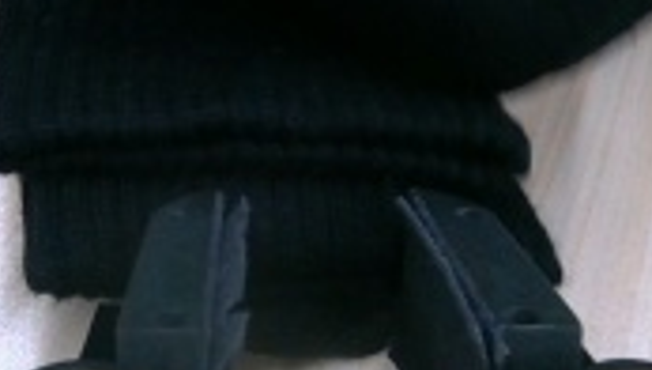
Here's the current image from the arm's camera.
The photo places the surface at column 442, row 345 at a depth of 80 mm.
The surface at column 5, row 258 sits 113 mm from the camera.
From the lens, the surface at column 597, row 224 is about 151 mm away.
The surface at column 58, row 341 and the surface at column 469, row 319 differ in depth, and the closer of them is the surface at column 469, row 319.
